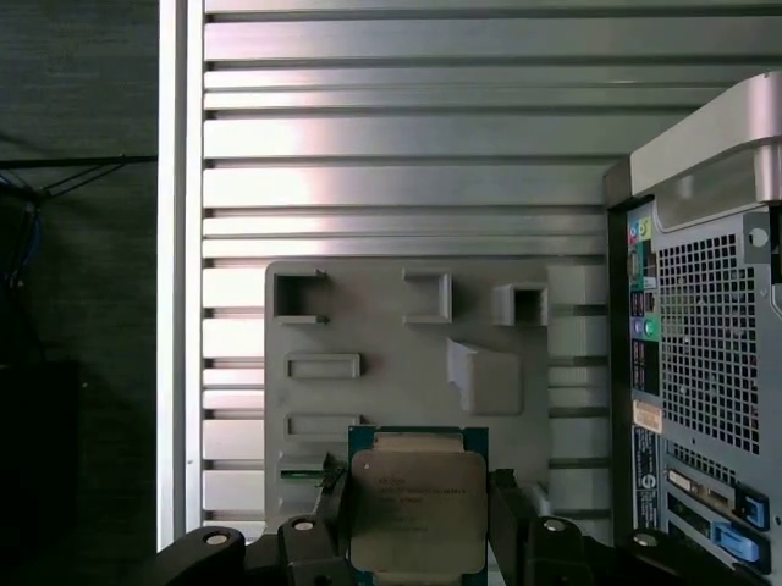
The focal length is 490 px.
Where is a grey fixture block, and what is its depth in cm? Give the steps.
Position in the image: (484, 375)
Edge pixels: (485, 349), (485, 414)
Apparent span = 414 − 349 = 65 px
Physical span ≈ 3.1 cm
Distance from the camera = focal length × physical span ÷ apparent span = 490 × 3.1 ÷ 65 = 23.4 cm
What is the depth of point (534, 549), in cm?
10.1
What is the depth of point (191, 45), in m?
0.390
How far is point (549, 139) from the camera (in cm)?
38.2
